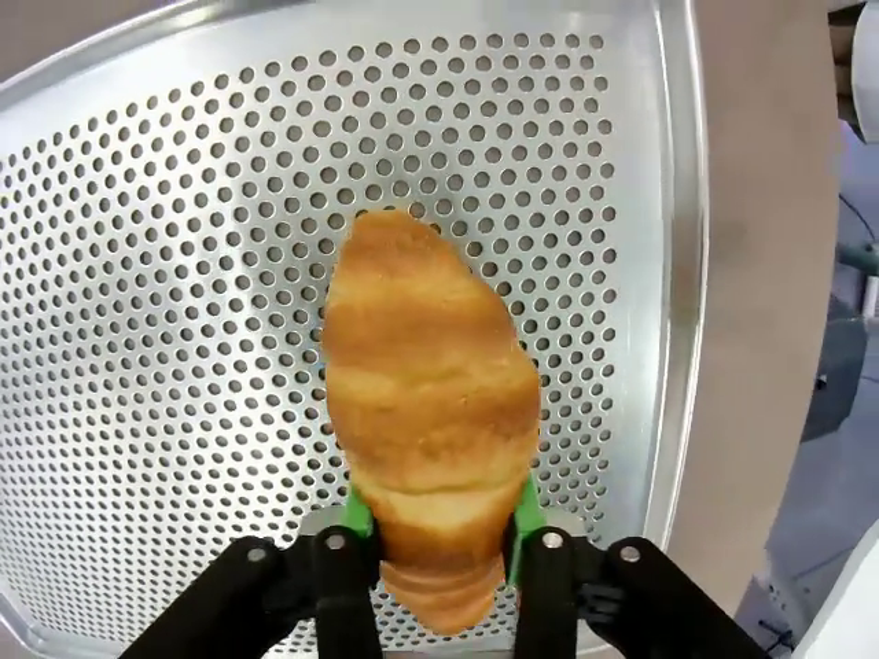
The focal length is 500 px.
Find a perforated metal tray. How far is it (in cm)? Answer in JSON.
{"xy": [194, 157], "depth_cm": 13.2}
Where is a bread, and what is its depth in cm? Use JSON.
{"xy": [434, 385], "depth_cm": 10.6}
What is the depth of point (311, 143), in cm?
13.4
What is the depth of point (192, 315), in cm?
15.1
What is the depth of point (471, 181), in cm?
14.2
